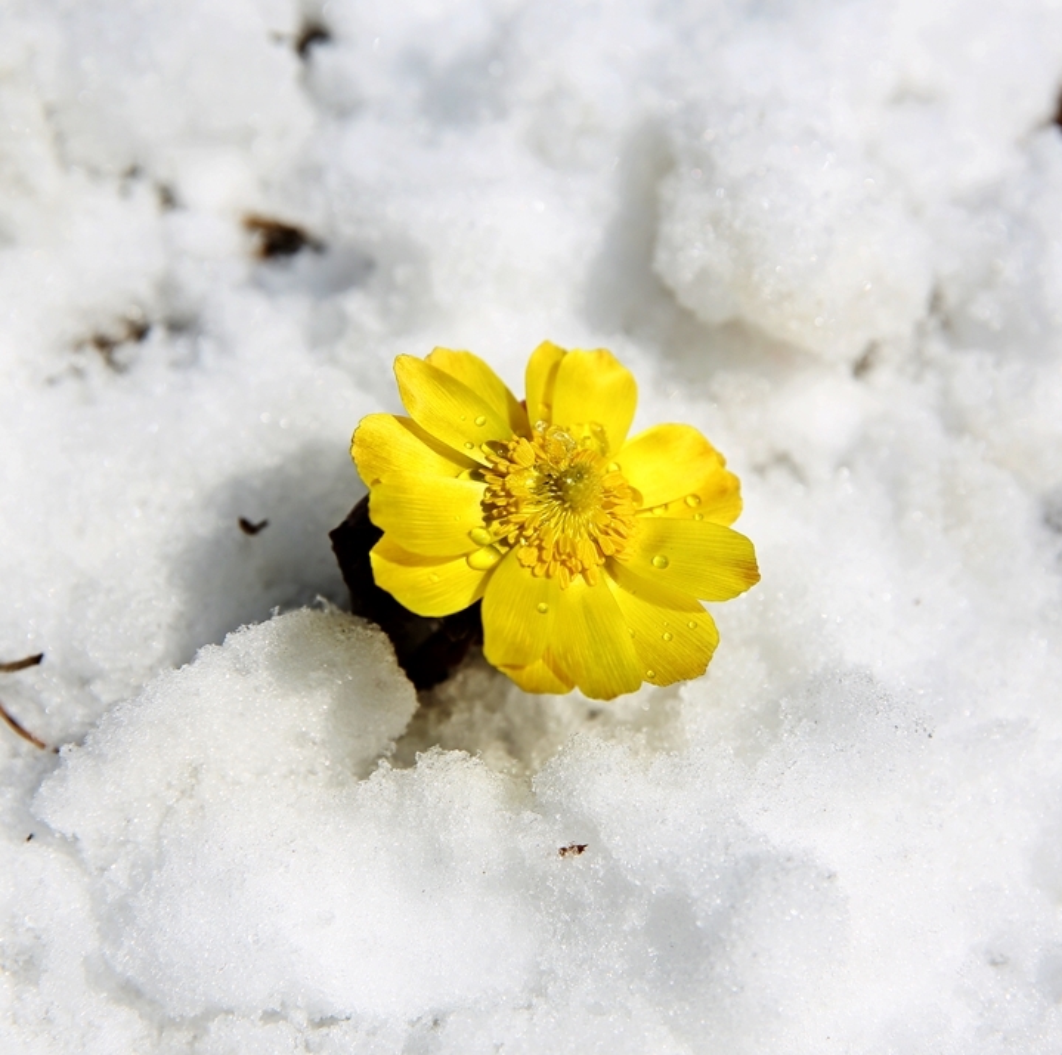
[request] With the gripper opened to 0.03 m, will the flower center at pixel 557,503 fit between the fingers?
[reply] Yes
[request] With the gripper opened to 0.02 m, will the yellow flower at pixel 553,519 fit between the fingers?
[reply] No
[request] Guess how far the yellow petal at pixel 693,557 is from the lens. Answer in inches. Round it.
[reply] Approx. 5 in
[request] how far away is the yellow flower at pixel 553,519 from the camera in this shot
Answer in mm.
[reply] Approx. 132 mm
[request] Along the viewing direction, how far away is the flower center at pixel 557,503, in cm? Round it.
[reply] Approx. 13 cm
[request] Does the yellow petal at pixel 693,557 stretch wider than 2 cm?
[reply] No
